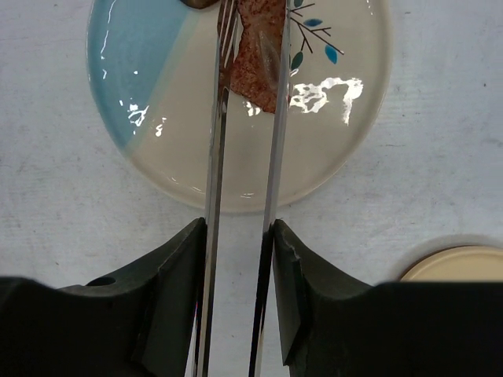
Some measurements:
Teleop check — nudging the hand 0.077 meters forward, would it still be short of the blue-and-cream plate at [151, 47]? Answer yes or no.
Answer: Yes
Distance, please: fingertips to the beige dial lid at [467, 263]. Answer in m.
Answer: Around 0.171 meters
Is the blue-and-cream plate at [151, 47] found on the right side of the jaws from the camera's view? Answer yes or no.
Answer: No
